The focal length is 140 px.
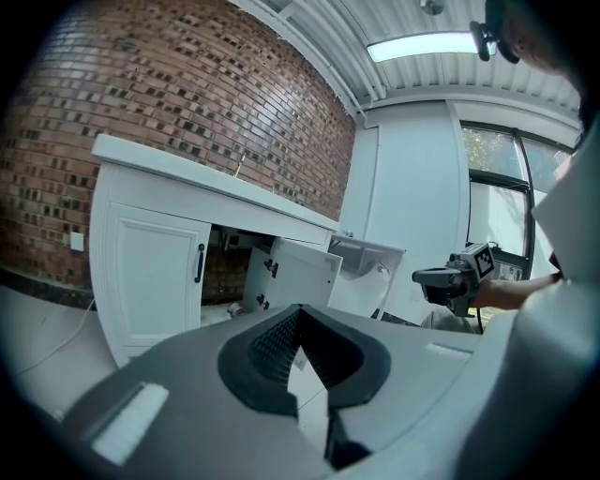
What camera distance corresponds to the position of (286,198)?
3.711ft

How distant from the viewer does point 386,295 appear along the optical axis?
119.7 centimetres

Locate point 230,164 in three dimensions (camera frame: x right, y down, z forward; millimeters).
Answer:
(-430, -449, 759)

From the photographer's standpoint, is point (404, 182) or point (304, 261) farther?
point (404, 182)

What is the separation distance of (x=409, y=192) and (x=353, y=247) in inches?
33.70

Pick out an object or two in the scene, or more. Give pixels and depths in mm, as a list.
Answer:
- open door (292, 277): 503 mm

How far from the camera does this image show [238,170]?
0.743 metres

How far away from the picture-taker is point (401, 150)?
1303mm

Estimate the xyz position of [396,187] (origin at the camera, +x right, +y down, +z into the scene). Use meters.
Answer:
(1.057, -0.561, 1.343)

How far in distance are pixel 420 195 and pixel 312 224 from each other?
4.332 ft

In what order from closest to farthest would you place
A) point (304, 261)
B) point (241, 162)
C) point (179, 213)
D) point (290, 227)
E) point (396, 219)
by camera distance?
point (179, 213)
point (304, 261)
point (290, 227)
point (241, 162)
point (396, 219)

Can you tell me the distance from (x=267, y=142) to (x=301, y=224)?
2.379 ft

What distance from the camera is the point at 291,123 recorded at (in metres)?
0.985

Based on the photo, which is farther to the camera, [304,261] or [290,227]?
[290,227]

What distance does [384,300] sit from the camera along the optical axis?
120.3cm

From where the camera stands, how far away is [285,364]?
8.1cm

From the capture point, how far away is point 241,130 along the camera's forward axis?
2.440 feet

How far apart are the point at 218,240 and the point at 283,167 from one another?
28.75 inches
